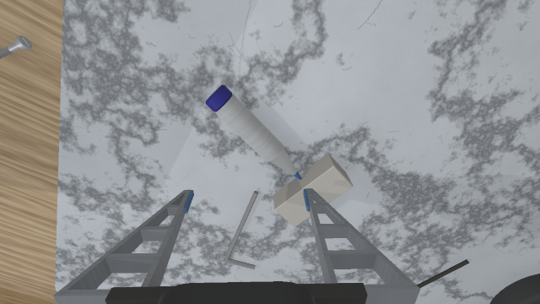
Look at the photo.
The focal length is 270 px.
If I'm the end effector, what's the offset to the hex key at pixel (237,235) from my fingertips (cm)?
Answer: Left 1.3 cm; down 6.7 cm; forward 3.1 cm.
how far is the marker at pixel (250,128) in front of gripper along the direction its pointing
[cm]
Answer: 2.0 cm.
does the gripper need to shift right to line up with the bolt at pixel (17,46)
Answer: No.
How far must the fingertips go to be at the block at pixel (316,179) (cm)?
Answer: 4.9 cm.
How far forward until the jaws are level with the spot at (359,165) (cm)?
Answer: 3.6 cm.
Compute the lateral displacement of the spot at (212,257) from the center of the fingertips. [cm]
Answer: Left 3.8 cm.
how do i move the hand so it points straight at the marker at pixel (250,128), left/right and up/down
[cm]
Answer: Right 0.1 cm; up 3.5 cm.
